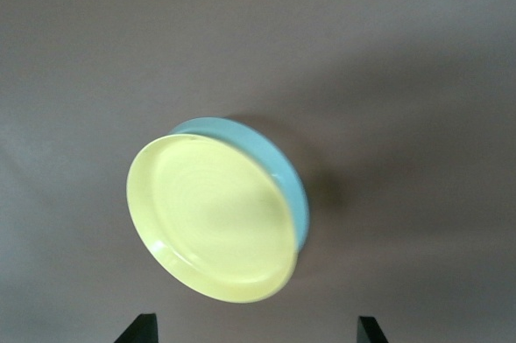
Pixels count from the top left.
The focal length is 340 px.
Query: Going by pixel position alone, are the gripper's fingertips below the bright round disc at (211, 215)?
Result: Yes.
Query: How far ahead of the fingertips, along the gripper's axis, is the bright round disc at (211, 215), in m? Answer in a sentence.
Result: The forward distance from the fingertips along the approach axis to the bright round disc at (211, 215) is 0.166m.
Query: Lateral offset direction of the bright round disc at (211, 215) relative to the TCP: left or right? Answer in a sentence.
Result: Relative to the end effector, the bright round disc at (211, 215) falls on the left.
